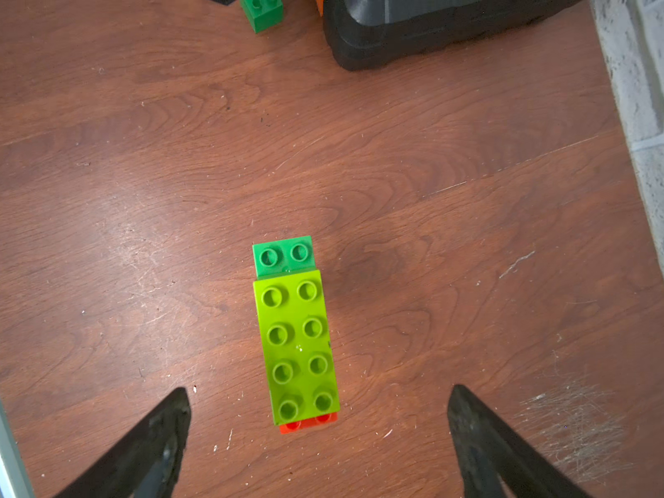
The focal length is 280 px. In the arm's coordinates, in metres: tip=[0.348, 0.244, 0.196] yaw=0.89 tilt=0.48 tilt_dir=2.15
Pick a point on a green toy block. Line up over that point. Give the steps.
Green toy block: pixel (296, 345)
Spot straight below the gripper: (311, 360)
Offset right in the picture ≈ -0.006 m
Offset up in the picture ≈ 0.006 m
Picture right, in the arm's axes = (cos(yaw), sin(yaw)) = (cos(0.89), sin(0.89)) = (0.629, 0.777)
Picture up, in the arm's axes = (-sin(yaw), cos(yaw)) = (-0.777, 0.629)
Move = offset right × picture right + offset up × picture up = -0.006 × (0.629, 0.777) + 0.006 × (-0.777, 0.629) = (-0.008, -0.001) m
Goal = tip + move = (0.348, 0.244) + (-0.008, -0.001) = (0.340, 0.243) m
Distance to move = √((-0.008)² + (-0.001)²) = 0.008 m
Lined up already (within 0.02 m)? 0.008 < 0.02, so yes
